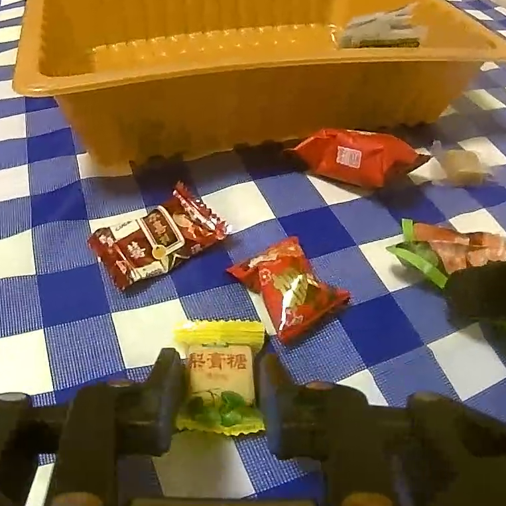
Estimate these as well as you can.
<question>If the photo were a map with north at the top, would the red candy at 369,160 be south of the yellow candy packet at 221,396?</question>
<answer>no</answer>
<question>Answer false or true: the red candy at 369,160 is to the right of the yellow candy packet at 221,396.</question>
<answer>true</answer>
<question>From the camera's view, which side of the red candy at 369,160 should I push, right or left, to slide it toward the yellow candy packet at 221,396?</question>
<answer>right</answer>
